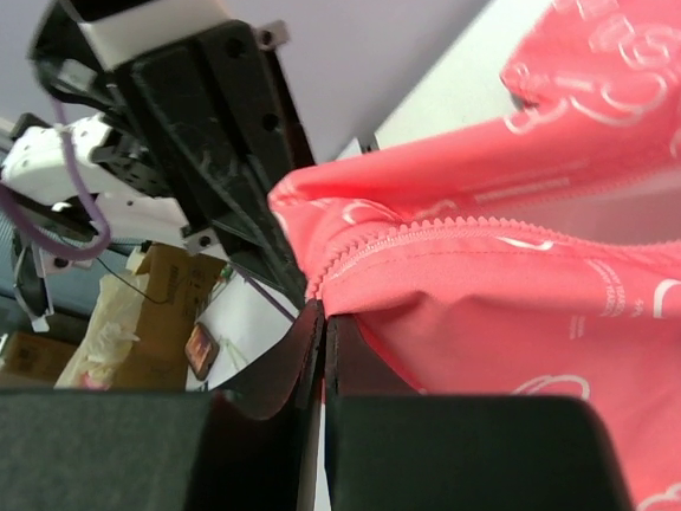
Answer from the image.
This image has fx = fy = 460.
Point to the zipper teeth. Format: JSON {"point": [445, 228]}
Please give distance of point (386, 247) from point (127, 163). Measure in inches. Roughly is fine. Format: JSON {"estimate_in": 11}
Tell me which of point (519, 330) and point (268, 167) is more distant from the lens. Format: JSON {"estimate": "point (268, 167)"}
